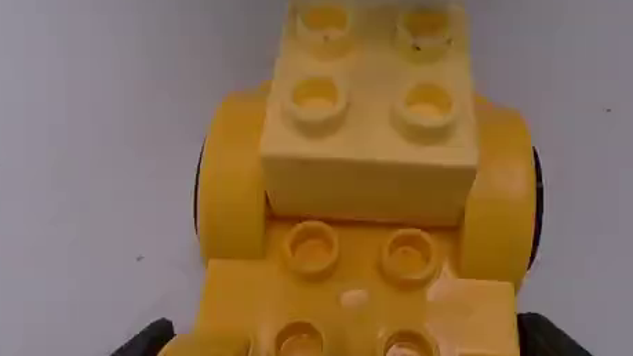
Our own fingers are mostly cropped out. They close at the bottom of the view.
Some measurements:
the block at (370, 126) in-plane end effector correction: right: 0.003 m / up: 0.040 m
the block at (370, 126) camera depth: 0.082 m
